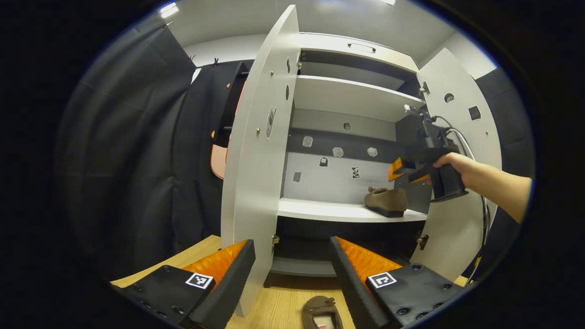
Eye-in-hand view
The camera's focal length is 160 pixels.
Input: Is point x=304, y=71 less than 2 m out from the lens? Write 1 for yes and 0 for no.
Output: 1
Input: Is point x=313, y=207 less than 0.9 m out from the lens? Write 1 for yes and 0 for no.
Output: 1
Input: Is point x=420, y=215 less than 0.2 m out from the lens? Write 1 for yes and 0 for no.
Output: 0
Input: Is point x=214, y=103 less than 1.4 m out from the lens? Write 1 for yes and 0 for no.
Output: 1
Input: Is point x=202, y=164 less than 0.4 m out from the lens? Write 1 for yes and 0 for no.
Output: 0
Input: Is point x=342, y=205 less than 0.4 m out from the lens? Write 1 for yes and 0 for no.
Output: 0
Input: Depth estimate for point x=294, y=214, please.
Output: 0.38 m
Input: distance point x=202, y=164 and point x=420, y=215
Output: 1.07 m
